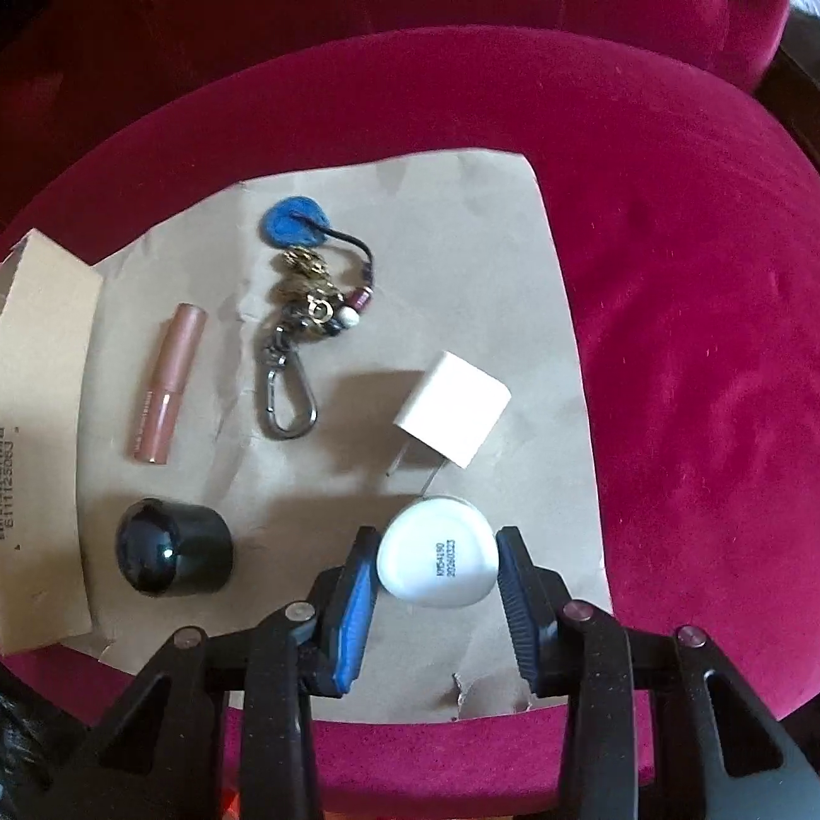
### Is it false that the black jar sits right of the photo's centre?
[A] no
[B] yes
[B] yes

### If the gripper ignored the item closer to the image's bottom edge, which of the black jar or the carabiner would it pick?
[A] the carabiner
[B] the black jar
[A] the carabiner

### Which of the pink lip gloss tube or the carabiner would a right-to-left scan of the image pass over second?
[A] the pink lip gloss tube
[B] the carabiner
[A] the pink lip gloss tube

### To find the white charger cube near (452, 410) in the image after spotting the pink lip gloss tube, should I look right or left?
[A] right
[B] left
[A] right

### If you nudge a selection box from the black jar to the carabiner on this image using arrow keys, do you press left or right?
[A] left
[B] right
[B] right

